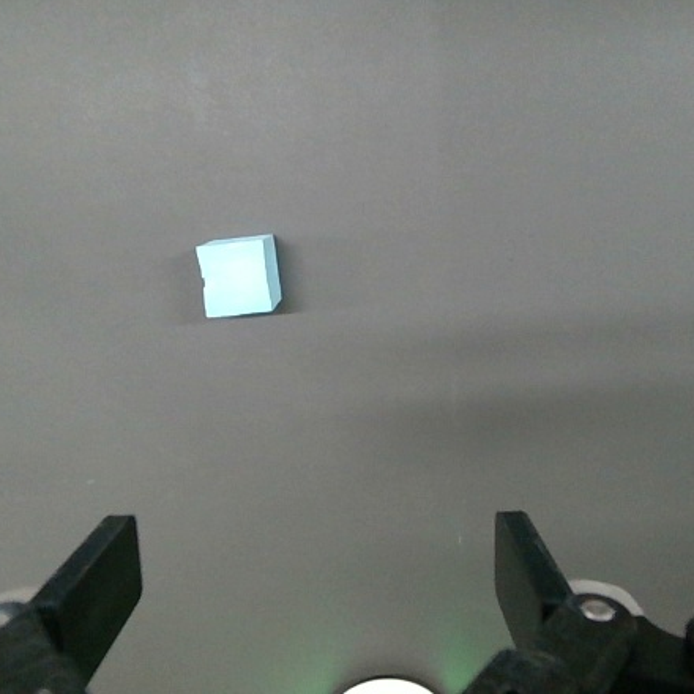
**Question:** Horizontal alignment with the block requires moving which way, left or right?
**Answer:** Left.

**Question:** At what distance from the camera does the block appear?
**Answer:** 0.522 m.

